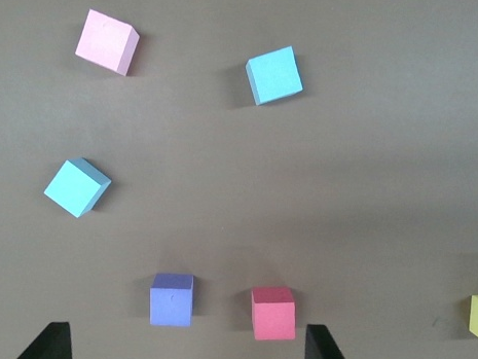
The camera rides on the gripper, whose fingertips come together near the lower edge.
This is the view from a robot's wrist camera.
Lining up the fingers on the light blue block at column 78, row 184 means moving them 180 millimetres to the left and 44 millimetres up.
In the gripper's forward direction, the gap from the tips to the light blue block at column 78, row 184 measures 404 millimetres.
